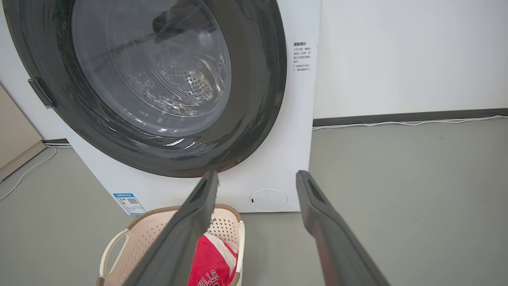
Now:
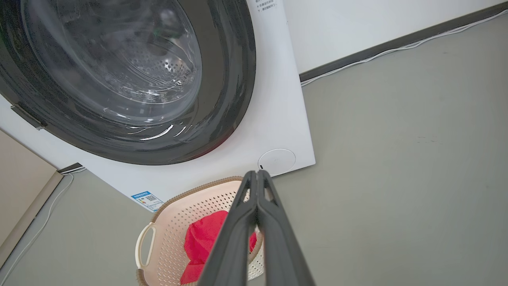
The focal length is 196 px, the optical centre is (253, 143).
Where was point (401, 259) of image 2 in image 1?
out of view
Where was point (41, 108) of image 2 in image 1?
[60, 89]
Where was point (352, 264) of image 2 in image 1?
out of view
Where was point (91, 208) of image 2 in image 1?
[64, 191]
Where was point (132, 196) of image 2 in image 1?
[114, 194]
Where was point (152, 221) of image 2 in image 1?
[128, 227]
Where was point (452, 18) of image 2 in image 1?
[454, 109]
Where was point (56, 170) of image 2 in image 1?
[41, 139]
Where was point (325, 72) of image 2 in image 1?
[330, 124]
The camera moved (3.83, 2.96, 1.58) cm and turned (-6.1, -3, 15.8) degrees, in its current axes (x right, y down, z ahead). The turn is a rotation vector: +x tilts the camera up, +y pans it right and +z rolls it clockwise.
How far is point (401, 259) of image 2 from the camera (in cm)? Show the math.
Same point in image 1: out of view, so can't triangulate
Estimated depth: about 37.9 cm
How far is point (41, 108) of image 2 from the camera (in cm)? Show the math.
Same point in image 1: (60, 89)
Lens distortion: too large to triangulate
Estimated depth: about 37.4 cm
